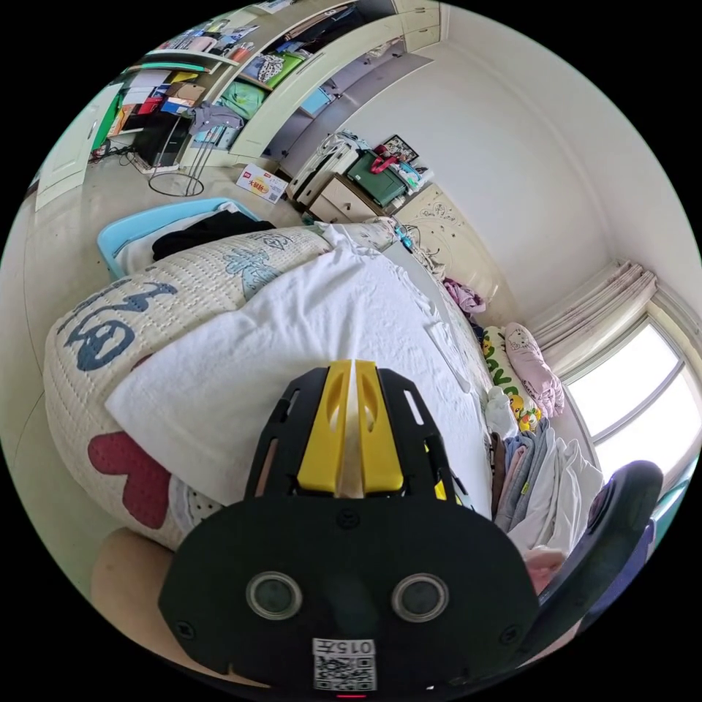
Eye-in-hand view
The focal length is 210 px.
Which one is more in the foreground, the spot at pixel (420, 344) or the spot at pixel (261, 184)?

the spot at pixel (420, 344)

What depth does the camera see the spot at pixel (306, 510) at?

approx. 4.7 cm

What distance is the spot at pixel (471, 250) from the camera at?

approx. 173.8 cm

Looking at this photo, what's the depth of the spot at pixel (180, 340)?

approx. 10.0 cm

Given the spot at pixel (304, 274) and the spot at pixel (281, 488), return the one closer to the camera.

the spot at pixel (281, 488)

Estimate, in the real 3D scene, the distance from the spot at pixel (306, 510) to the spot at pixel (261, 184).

approx. 191.7 cm

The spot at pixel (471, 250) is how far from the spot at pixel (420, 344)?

approx. 203.0 cm

